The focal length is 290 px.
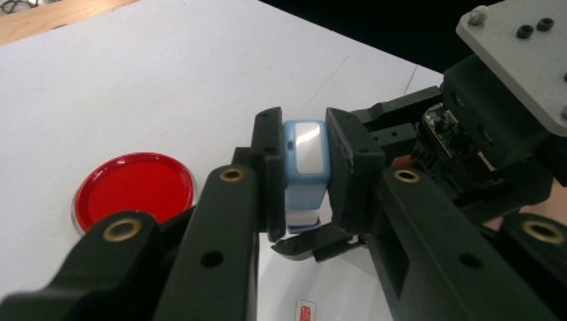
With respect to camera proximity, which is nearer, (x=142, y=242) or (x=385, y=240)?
(x=142, y=242)

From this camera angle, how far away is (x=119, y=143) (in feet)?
0.797

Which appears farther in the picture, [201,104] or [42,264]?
[201,104]

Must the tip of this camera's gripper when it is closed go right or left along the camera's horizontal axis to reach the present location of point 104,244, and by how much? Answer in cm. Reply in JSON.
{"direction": "left", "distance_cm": 3.9}

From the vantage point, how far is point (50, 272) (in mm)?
173

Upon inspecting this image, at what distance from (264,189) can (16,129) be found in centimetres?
26.0

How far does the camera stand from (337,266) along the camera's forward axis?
0.682 feet

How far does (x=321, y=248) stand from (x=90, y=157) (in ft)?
0.655

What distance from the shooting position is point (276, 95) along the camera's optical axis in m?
0.325

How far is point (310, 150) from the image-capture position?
4.12 inches

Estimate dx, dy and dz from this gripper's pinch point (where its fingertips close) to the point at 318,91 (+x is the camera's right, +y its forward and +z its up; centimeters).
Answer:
(3.7, 23.7, 7.7)

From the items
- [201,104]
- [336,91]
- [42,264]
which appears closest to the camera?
[42,264]

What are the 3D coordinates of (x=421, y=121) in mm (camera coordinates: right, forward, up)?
(71, 148, 20)

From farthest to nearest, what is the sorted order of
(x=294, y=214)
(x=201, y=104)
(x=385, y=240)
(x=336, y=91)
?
(x=336, y=91) > (x=201, y=104) > (x=294, y=214) > (x=385, y=240)

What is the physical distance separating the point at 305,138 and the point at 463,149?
3.20 inches

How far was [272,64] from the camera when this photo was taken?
36.6cm

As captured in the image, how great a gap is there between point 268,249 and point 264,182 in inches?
5.27

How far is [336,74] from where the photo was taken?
0.379 meters

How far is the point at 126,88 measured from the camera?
288 millimetres

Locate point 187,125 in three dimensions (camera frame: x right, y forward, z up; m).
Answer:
(-0.090, 0.272, 0.033)

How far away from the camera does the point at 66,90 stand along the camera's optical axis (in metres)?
0.271

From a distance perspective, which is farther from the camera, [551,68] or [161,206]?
[161,206]

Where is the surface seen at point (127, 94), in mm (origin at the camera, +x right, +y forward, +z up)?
(-153, 283, 65)

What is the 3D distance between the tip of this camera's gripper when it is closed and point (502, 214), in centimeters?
10.2

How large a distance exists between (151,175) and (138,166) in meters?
0.014

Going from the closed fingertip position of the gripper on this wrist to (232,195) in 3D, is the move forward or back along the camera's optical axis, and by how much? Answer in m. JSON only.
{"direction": "back", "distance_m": 0.038}

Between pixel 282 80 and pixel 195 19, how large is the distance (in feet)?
0.561
